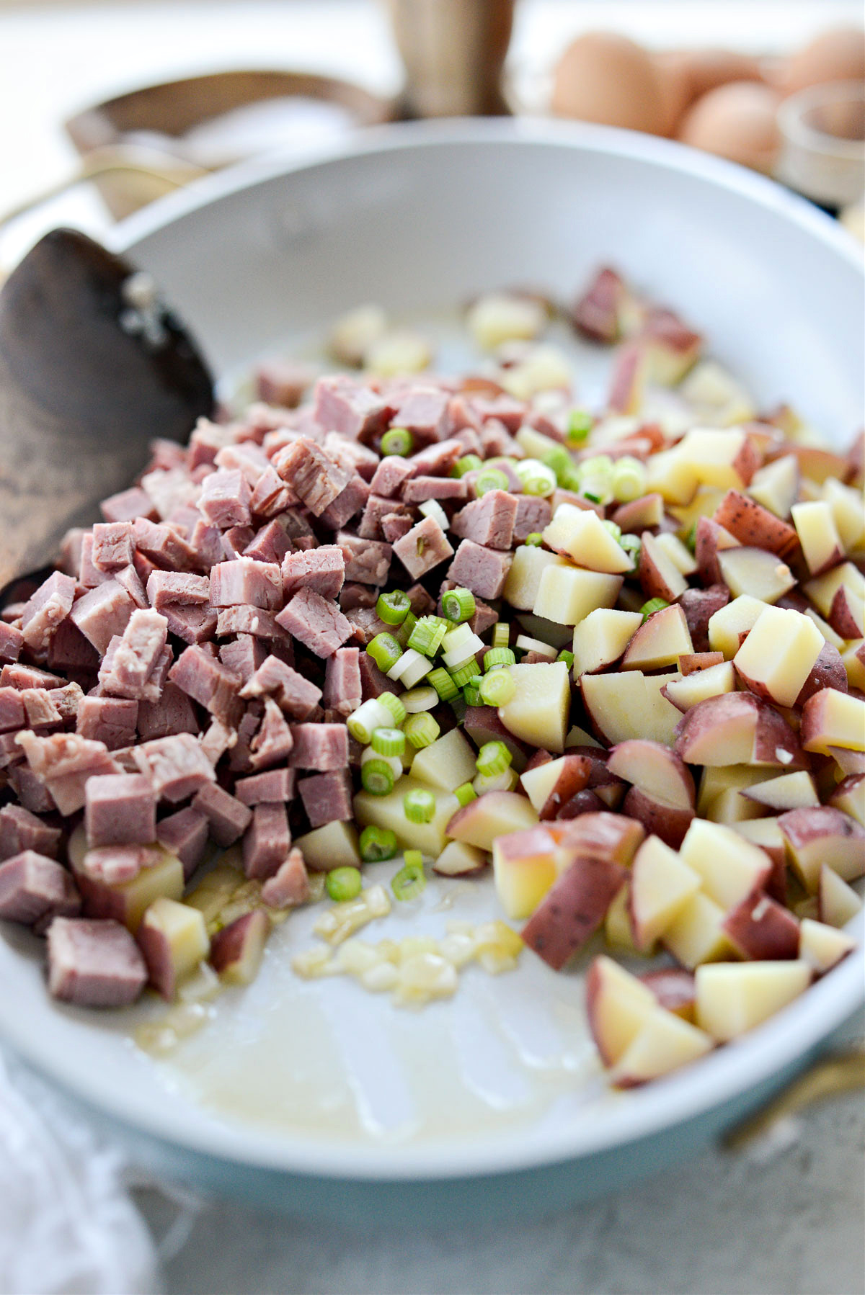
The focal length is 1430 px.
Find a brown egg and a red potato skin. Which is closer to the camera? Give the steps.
Brown egg: pixel (611, 84), depth ≈ 49.4 cm
Red potato skin: pixel (574, 908), depth ≈ 25.8 cm
Depths: 25.8 < 49.4
Answer: red potato skin
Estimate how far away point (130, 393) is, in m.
0.378
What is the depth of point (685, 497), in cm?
34.1
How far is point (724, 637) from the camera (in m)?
0.295
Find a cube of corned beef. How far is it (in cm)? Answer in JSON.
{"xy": [94, 962], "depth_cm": 25.4}
